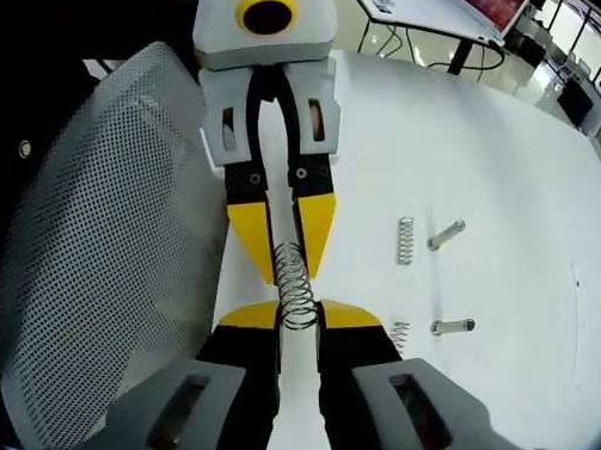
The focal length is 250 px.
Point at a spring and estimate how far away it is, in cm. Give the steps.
Pixel: (295, 293)
Endpoints: (278, 288), (310, 283)
Size in the image = √((310 − 278)² + (288 − 283)²) = 32 px
True size ≈ 1.7 cm
Depth = focal length × true size / size in the image = 250 × 1.7 / 32 = 13.3 cm
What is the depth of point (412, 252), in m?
0.244
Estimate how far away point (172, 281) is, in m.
0.223
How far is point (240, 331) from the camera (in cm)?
7.7
